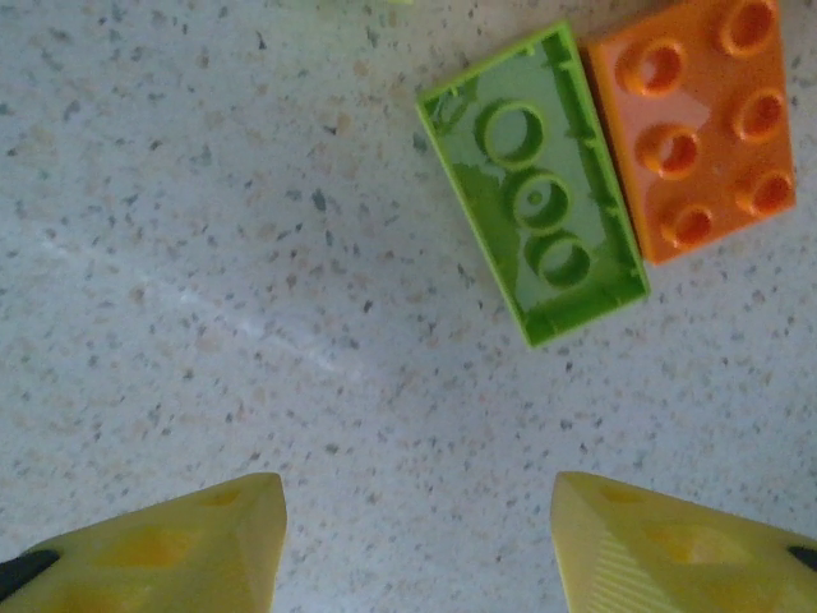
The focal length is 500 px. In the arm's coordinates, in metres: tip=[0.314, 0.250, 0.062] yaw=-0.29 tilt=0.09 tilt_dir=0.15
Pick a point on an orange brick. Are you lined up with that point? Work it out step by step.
Orange brick: at (696, 121)
Going straight down, the gripper lands at: (401, 365)
Error right in the image ≈ 0.056 m
Error up in the image ≈ 0.063 m
Image right, in the arm's axes = (cos(yaw), sin(yaw)) = (cos(-0.29), sin(-0.29)) = (0.958, -0.286)
Image up, in the arm's axes = (-sin(yaw), cos(yaw)) = (0.286, 0.958)
Move = error right * image right + error up * image up = 0.056 * (0.958, -0.286) + 0.063 * (0.286, 0.958) = (0.072, 0.044) m
Goal = tip + move = (0.314, 0.250) + (0.072, 0.044) = (0.386, 0.294) m
Distance to move = sqrt(0.072^2 + 0.044^2) = 0.084 m
Lined up (within 0.02 m)? 0.084 >= 0.02, so no
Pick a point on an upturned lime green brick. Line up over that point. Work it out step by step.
Upturned lime green brick: at (536, 185)
Going straight down, the gripper lands at: (401, 365)
Error right in the image ≈ 0.029 m
Error up in the image ≈ 0.049 m
Image right, in the arm's axes = (cos(yaw), sin(yaw)) = (cos(-0.29), sin(-0.29)) = (0.958, -0.286)
Image up, in the arm's axes = (-sin(yaw), cos(yaw)) = (0.286, 0.958)
Move = error right * image right + error up * image up = 0.029 * (0.958, -0.286) + 0.049 * (0.286, 0.958) = (0.042, 0.039) m
Goal = tip + move = (0.314, 0.250) + (0.042, 0.039) = (0.356, 0.289) m
Distance to move = sqrt(0.042^2 + 0.039^2) = 0.057 m
Lined up already (within 0.02 m)? 0.057 >= 0.02, so no
